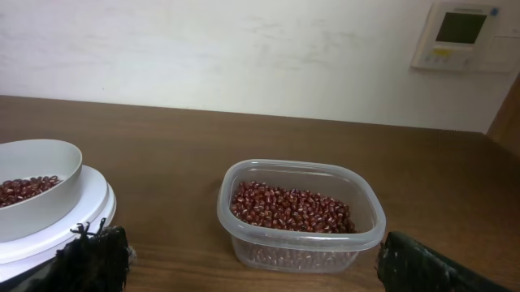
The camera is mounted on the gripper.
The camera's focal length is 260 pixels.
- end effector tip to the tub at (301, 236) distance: 5.4 inches.
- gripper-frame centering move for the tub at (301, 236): 1.4 inches right, 3.6 inches down.
